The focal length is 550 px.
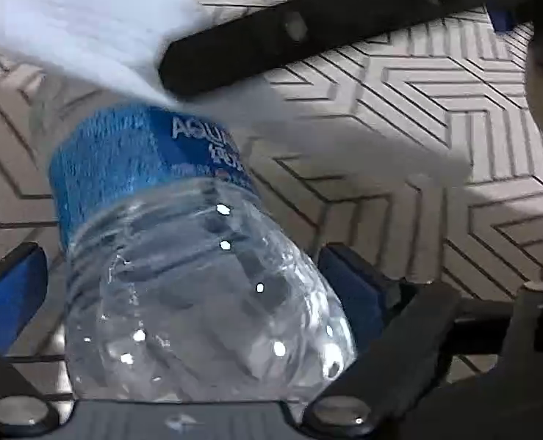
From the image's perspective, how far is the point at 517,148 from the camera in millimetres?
288

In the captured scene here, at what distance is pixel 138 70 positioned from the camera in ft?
0.459

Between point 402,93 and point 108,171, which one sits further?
point 402,93

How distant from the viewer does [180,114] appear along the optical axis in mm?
143

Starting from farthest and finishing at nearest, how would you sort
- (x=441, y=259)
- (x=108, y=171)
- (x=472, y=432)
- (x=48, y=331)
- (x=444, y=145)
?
(x=444, y=145) → (x=441, y=259) → (x=48, y=331) → (x=108, y=171) → (x=472, y=432)

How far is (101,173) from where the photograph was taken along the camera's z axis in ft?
0.429

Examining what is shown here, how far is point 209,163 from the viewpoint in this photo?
0.135 meters

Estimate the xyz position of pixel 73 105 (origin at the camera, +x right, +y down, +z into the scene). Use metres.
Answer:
(-0.056, -0.032, 0.147)

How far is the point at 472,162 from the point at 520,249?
2.19 inches

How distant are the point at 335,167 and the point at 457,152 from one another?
0.075 meters

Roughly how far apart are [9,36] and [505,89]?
11.95 inches

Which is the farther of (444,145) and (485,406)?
(444,145)

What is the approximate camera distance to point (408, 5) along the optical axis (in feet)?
0.380

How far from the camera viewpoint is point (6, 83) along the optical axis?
0.742 ft

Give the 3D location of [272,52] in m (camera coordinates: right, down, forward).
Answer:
(0.001, -0.041, 0.130)

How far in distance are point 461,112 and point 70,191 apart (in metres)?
0.234

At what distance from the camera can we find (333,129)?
0.259m

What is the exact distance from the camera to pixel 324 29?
0.409 ft

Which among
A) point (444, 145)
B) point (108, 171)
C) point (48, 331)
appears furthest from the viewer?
point (444, 145)

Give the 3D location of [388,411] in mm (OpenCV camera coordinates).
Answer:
(16, 26, 70)

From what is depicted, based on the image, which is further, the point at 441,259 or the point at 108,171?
the point at 441,259

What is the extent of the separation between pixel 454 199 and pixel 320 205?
2.71 inches

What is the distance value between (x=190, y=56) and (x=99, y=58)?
0.085 ft
